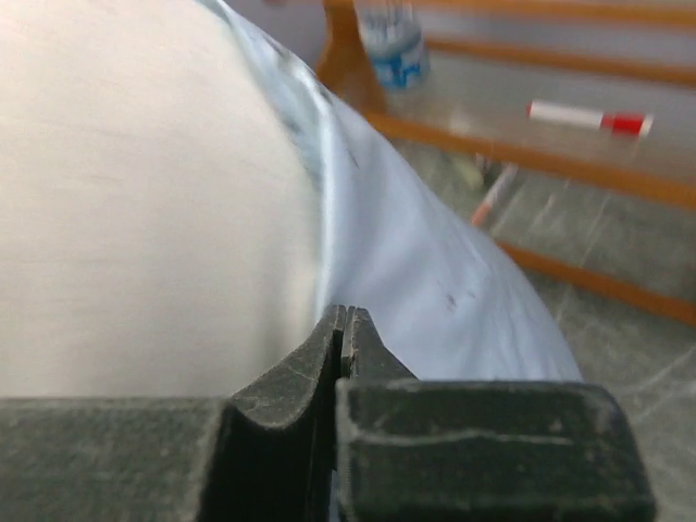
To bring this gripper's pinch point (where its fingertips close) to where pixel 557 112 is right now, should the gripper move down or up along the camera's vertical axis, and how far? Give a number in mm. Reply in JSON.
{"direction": "up", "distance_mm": 162}

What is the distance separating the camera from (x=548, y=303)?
0.528m

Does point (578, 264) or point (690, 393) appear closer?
point (690, 393)

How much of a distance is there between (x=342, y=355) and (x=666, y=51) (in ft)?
1.598

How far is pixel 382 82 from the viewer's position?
0.545 meters

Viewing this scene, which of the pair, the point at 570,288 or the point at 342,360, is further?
the point at 570,288

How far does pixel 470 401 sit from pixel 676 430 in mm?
529

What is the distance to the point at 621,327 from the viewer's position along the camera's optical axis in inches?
19.32

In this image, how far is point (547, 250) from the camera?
55.4cm

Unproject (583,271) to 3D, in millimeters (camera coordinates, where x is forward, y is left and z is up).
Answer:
(520, -266, -12)

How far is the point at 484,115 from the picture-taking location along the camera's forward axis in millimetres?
486

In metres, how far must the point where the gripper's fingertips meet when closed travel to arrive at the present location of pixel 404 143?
0.589

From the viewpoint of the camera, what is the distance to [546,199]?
582 mm

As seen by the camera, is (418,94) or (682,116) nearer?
(682,116)

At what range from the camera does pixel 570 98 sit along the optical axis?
45.7cm

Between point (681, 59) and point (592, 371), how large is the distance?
12.34 inches

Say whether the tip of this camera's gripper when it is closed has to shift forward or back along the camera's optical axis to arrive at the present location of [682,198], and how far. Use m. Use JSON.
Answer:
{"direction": "forward", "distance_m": 0.228}

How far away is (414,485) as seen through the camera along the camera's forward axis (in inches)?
1.16

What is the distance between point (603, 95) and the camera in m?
0.446

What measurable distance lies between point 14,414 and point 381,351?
76 mm

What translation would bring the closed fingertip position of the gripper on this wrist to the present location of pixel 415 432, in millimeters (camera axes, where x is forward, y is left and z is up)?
(-118, -4, 6)

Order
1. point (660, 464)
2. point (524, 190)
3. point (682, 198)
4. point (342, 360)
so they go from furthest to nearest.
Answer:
point (524, 190)
point (660, 464)
point (682, 198)
point (342, 360)

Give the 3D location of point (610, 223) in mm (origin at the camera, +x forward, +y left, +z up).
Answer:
(541, -310, 44)

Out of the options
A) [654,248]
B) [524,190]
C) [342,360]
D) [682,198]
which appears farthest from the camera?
[524,190]

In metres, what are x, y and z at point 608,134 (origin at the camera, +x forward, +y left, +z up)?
(0.423, -0.241, 0.117)

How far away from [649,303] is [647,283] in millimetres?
28

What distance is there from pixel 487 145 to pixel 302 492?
448 mm
